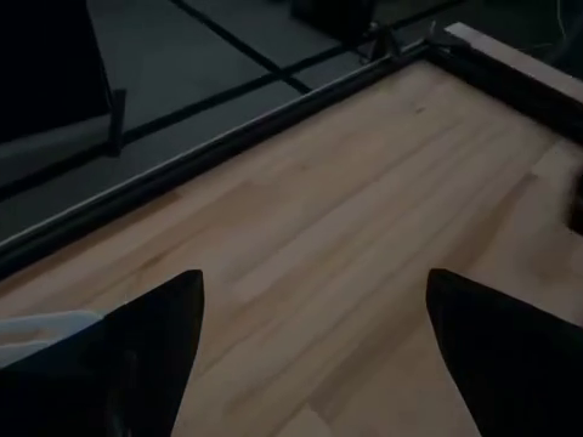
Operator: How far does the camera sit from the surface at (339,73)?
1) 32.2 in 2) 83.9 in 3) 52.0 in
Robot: 2
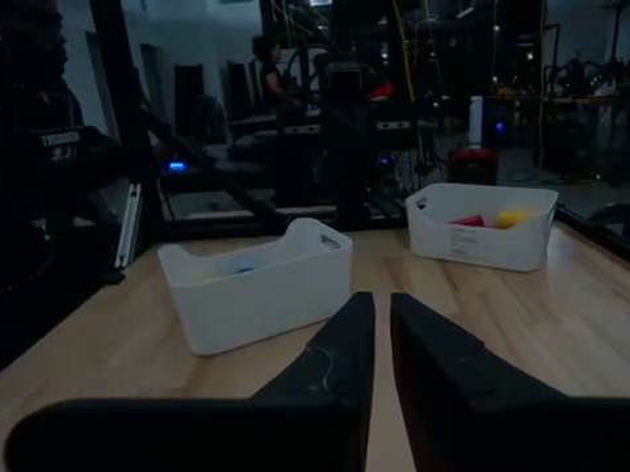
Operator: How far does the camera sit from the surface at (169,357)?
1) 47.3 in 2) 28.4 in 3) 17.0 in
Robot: 3
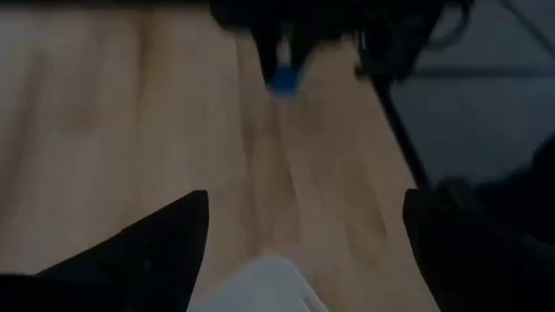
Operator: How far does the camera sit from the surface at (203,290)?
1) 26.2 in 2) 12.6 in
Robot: 2
